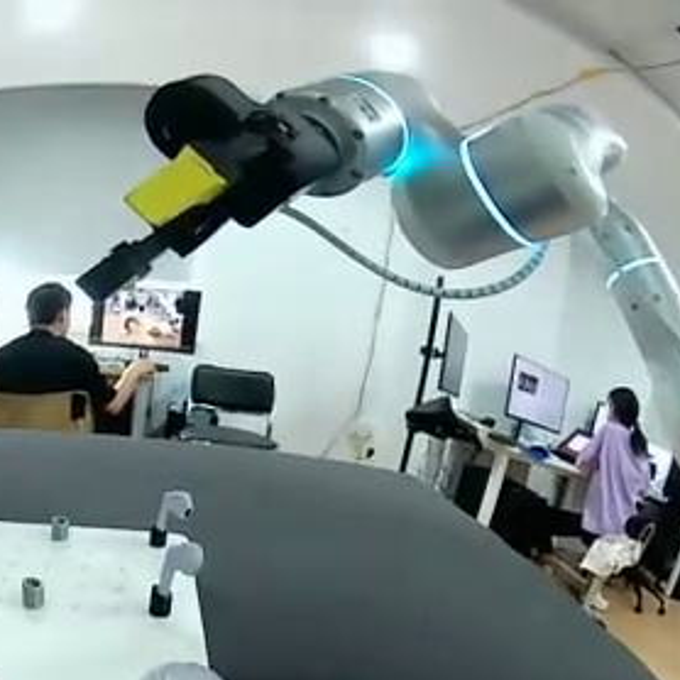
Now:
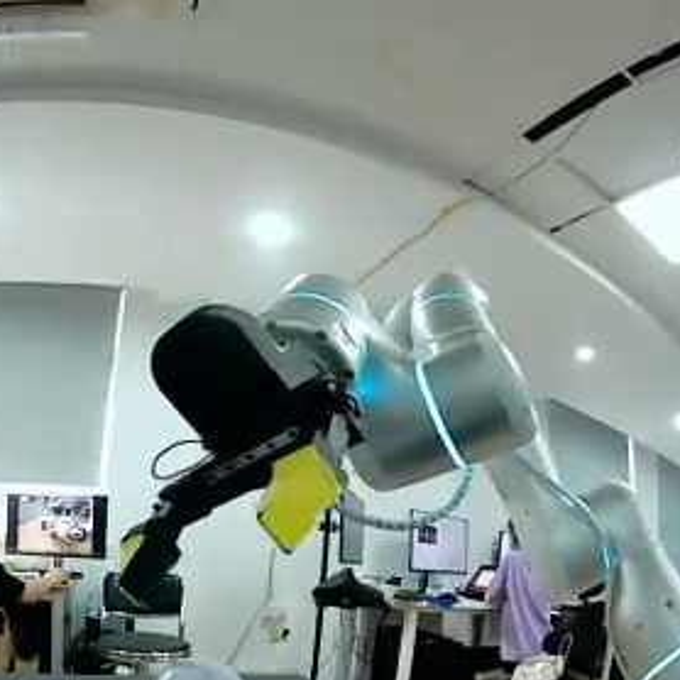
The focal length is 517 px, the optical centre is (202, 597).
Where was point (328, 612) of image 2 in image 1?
[418, 438]
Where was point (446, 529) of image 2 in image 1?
[547, 383]
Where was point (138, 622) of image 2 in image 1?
[223, 417]
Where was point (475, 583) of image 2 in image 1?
[568, 445]
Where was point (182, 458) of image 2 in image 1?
[281, 263]
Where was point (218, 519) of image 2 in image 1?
[315, 328]
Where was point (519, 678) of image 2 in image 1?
[596, 553]
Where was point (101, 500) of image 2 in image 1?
[193, 295]
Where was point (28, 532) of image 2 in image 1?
[113, 325]
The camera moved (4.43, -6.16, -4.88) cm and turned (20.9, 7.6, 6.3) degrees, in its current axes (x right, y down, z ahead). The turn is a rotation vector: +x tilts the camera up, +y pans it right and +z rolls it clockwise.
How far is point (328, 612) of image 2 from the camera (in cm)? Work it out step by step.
In image 1: (418, 438)
Lens distortion: too large to triangulate
Depth: about 310.3 cm
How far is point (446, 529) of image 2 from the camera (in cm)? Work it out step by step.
In image 1: (547, 383)
Lens distortion: too large to triangulate
Depth: about 274.6 cm
